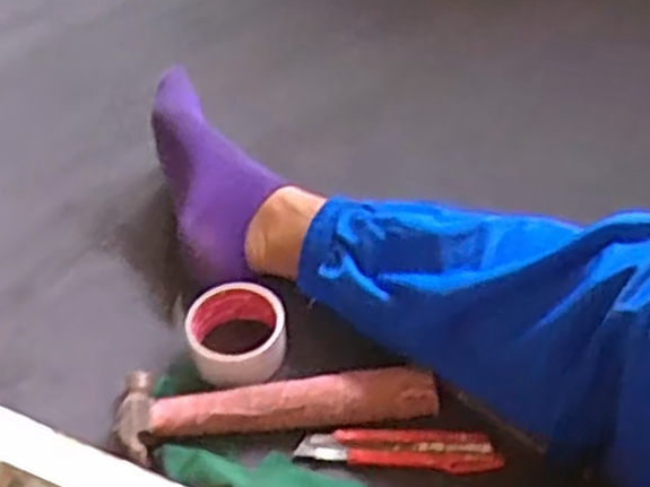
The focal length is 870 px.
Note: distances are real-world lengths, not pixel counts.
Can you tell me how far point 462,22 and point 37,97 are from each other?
18.97 inches

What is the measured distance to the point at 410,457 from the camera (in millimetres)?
685

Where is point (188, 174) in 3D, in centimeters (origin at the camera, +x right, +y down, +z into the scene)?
(-13.0, -6.6, 82.3)

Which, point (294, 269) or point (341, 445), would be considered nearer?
point (341, 445)

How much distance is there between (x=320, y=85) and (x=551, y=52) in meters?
0.226

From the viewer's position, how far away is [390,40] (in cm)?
80.4

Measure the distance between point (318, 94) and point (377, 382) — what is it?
323 millimetres

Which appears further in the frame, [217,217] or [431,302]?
[217,217]

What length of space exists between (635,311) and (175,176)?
443 mm

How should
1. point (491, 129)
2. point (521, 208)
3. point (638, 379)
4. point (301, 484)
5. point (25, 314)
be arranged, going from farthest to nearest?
point (521, 208), point (491, 129), point (25, 314), point (301, 484), point (638, 379)

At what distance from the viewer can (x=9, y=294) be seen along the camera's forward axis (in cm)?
79.3

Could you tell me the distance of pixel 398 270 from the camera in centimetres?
69.9

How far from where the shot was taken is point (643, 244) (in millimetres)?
598

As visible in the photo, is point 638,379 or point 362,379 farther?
point 362,379

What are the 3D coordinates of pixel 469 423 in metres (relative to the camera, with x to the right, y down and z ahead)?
(0.114, 0.142, 0.686)

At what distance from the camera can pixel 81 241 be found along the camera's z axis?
0.812 m

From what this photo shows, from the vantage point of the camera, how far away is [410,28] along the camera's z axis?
0.791 meters

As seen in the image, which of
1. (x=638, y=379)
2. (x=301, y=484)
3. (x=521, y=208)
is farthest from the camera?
(x=521, y=208)

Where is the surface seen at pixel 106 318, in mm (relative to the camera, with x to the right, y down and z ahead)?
(-196, 67, 781)

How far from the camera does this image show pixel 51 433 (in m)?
0.668

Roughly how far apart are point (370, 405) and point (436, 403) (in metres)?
0.053

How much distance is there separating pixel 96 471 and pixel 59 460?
0.031 metres

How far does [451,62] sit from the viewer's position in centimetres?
80.4
